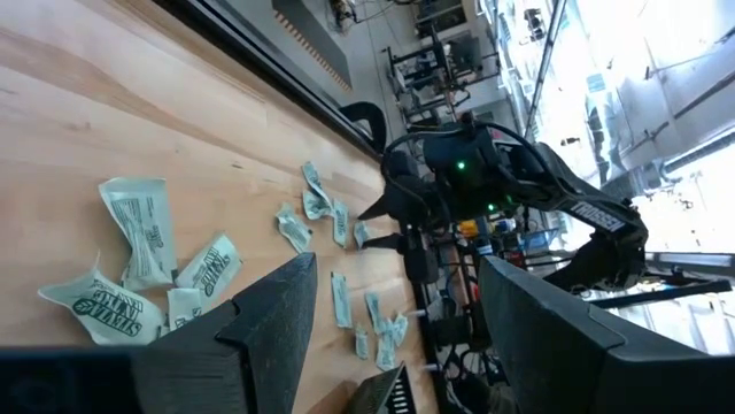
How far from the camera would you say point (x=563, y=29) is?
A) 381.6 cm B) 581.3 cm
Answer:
A
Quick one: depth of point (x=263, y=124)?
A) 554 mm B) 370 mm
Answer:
B
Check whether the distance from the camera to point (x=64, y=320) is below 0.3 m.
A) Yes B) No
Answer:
A
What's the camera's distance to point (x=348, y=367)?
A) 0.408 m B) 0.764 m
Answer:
A
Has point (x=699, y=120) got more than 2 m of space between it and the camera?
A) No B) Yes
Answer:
B
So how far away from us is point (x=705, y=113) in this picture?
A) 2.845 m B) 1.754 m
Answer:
A
